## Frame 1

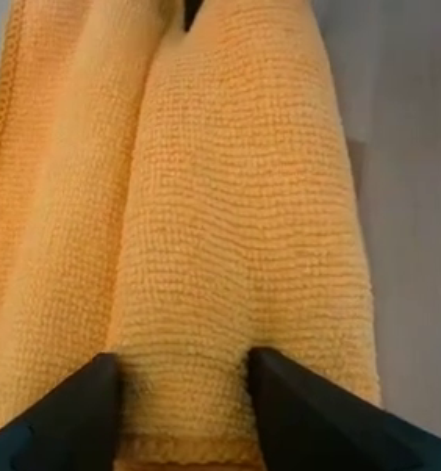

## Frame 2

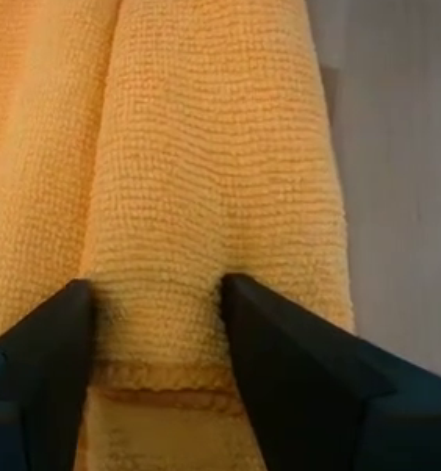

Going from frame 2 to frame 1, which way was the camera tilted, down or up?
up
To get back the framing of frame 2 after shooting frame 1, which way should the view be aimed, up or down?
down
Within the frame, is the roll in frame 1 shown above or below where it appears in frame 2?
below
